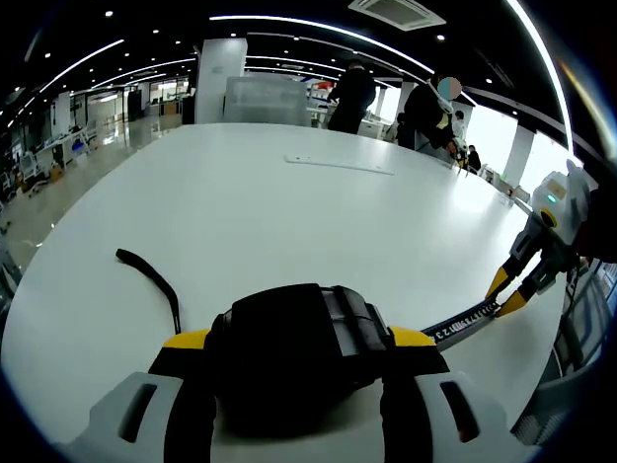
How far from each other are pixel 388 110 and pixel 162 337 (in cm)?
711.7

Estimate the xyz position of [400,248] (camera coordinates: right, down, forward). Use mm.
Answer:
(121, 22, 257)

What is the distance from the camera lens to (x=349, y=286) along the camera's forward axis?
19.0 centimetres

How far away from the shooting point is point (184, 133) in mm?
634

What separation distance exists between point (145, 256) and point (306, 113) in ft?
3.727

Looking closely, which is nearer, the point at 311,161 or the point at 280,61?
the point at 311,161

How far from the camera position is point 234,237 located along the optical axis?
22.0 cm

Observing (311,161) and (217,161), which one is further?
(311,161)

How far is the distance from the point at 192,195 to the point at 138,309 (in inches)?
7.76

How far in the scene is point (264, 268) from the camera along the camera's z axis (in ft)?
0.631

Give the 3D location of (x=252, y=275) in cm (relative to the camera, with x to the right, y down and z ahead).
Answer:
(-5.1, 4.0, 18.2)

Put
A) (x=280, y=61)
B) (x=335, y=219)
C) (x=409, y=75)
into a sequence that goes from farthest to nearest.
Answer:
(x=280, y=61) > (x=409, y=75) > (x=335, y=219)

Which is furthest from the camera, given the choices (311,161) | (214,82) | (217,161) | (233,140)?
(214,82)

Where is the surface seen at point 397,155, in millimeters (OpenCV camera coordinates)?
(398, -342, 832)

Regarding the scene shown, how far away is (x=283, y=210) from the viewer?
0.280 meters

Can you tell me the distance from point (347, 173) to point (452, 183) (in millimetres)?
563

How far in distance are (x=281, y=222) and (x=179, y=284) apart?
0.143 meters

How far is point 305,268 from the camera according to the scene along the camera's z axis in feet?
0.661

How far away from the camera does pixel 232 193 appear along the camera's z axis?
29.7 cm

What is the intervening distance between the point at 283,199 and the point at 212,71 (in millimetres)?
4795

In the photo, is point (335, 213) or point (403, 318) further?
point (335, 213)

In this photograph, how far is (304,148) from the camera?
1.900ft

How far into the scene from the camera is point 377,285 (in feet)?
0.646
